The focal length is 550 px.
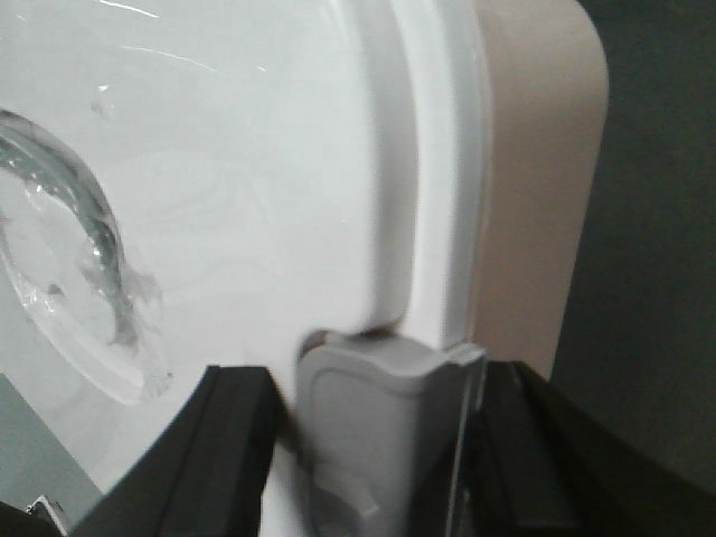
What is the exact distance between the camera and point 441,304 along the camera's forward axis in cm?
9.1

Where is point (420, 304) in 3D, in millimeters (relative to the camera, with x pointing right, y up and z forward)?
(10, -9, 92)

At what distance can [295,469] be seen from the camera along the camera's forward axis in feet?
0.358

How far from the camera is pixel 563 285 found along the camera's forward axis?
0.117m

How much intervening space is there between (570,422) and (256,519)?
0.160 ft

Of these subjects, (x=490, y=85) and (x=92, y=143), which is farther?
(x=92, y=143)

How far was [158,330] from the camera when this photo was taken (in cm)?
14.9

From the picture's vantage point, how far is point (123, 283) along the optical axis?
0.492 feet

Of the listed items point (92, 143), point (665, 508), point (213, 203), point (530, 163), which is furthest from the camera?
point (92, 143)

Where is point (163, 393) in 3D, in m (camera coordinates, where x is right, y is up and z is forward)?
(-0.056, -0.042, 0.163)

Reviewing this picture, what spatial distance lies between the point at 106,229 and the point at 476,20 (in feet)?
0.356

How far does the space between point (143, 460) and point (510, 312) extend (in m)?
0.066

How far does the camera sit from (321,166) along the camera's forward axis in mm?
88

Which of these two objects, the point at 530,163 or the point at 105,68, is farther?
the point at 105,68

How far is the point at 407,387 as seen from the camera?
8.3 cm

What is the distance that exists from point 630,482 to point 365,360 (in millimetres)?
39

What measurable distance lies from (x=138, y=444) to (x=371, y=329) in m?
0.161

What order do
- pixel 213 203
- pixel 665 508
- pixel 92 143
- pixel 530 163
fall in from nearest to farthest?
pixel 665 508
pixel 530 163
pixel 213 203
pixel 92 143

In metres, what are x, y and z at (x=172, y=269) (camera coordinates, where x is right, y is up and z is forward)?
(-0.043, -0.005, 0.132)

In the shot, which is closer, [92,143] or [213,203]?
[213,203]

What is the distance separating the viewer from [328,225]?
9.2cm

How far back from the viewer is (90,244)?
0.150 metres

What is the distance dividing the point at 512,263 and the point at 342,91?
4.3 cm
